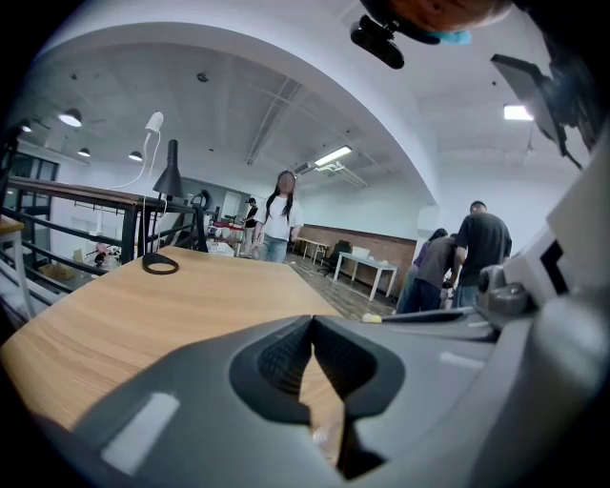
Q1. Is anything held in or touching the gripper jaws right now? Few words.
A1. Nothing that I can see

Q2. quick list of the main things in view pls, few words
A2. Wooden tabletop, lamps, people, white tables, railing, gripper

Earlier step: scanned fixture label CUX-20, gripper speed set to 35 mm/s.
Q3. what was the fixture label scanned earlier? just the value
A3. CUX-20

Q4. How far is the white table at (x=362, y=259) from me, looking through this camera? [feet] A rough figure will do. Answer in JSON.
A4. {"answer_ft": 10}

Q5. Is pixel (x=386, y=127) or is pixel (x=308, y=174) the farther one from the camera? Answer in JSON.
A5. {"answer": "pixel (x=308, y=174)"}

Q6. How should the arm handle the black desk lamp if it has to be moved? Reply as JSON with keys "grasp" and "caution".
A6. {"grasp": "grip the slim stem gently and keep the lamp upright", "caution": "avoid squeezing the shade and watch for cables nearby"}

